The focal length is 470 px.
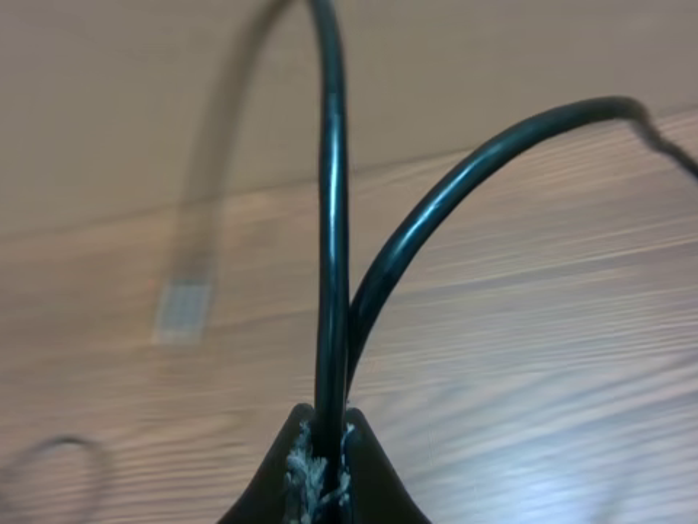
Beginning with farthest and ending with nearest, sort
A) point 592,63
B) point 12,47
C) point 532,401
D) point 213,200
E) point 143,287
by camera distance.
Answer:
point 213,200
point 143,287
point 592,63
point 12,47
point 532,401

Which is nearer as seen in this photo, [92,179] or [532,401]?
[532,401]

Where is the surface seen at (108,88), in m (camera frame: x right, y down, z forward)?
(-0.222, -0.160, 0.426)

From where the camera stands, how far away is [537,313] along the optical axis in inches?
15.74

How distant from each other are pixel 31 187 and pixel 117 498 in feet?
1.15

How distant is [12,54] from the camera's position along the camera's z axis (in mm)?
395

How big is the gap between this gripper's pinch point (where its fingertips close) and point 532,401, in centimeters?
31.1

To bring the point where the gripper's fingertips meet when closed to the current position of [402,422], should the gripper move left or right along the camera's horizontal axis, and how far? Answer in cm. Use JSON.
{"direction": "right", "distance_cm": 4.5}

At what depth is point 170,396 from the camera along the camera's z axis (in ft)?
1.37

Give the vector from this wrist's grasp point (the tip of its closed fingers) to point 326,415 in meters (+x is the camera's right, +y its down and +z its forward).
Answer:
(0.000, -0.007, -0.012)

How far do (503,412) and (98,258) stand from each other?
0.45 m

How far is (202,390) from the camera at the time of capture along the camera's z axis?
41.6 cm

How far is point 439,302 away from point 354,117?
20.2 cm

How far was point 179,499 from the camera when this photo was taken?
367mm

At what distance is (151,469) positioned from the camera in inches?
15.12

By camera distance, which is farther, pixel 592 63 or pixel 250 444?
pixel 592 63

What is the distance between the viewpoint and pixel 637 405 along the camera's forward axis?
0.35 m

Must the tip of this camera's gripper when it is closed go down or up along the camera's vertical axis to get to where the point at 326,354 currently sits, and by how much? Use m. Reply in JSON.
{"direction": "up", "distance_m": 0.017}

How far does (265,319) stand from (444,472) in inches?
8.06

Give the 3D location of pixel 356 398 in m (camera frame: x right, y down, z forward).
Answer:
(0.006, 0.112, 0.388)

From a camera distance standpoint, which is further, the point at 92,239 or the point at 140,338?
the point at 92,239

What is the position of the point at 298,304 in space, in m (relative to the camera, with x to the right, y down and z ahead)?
(-0.048, 0.041, 0.448)

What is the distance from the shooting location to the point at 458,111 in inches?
18.82

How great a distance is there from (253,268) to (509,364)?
0.26 metres

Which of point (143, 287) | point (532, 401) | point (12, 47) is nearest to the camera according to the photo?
point (532, 401)

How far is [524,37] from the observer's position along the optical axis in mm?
421

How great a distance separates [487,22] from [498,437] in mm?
340
